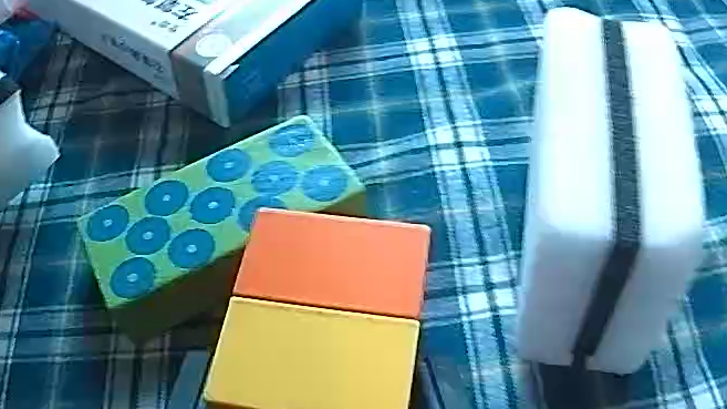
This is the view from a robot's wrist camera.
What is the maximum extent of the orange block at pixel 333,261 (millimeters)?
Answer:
31
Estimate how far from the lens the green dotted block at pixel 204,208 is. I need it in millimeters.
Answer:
145
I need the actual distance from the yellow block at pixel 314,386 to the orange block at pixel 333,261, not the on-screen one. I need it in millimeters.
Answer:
23
